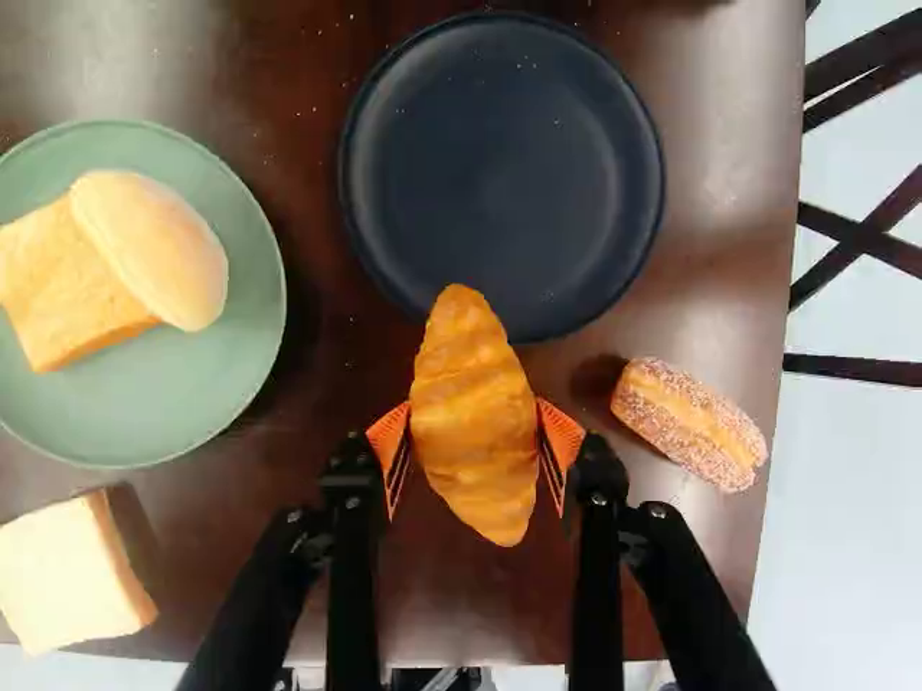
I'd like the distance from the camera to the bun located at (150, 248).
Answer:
Roughly 21.0 cm from the viewpoint.
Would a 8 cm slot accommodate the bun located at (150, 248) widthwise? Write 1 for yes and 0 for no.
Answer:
1
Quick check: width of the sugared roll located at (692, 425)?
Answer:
Roughly 5.9 cm.
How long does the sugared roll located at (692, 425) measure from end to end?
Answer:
Around 12.8 cm long.
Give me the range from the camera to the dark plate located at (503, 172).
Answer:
28.0 cm or so.
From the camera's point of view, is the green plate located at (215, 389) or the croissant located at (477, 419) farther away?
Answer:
The green plate is the more distant one.
